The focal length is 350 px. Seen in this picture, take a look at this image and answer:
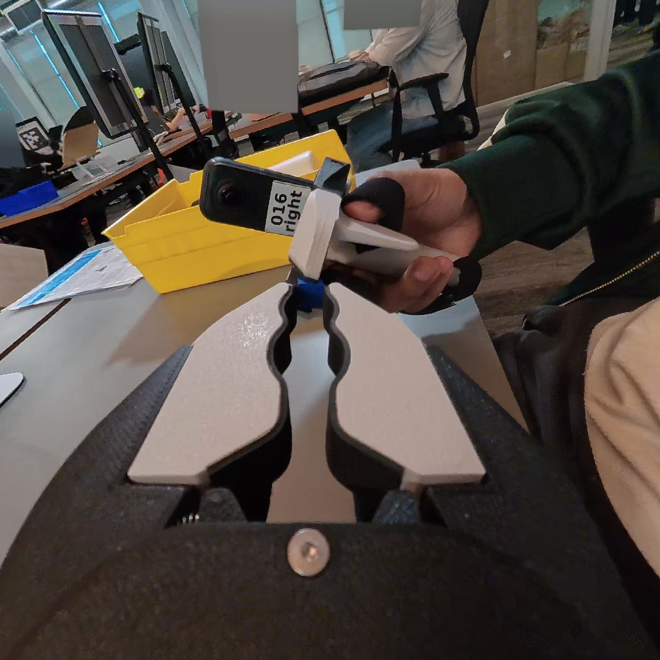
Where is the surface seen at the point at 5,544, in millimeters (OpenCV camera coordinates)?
(-215, 140, 232)

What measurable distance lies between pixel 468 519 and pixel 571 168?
0.952 ft

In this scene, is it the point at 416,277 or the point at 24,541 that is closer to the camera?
the point at 24,541

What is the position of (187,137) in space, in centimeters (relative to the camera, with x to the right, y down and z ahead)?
(-130.7, -176.5, 307.2)

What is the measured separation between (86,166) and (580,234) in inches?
119.53

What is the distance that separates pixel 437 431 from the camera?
7.4 cm

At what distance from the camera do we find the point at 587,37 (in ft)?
10.46

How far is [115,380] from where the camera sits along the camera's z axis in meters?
0.34

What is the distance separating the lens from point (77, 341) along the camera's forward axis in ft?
1.42

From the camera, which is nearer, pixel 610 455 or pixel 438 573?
pixel 438 573

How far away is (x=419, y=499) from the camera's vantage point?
65 millimetres

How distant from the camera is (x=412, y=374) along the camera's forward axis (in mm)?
87

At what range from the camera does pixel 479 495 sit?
0.209ft

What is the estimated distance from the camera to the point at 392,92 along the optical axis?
1.58 m

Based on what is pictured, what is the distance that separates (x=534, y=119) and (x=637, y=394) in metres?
0.20

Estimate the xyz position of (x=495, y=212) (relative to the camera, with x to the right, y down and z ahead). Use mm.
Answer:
(116, -84, 251)

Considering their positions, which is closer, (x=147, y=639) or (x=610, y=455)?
(x=147, y=639)

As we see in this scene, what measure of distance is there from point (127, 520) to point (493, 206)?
27.0 cm

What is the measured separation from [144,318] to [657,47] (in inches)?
21.78

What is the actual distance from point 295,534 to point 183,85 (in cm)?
353.5

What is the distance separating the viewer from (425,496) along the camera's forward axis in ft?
0.21
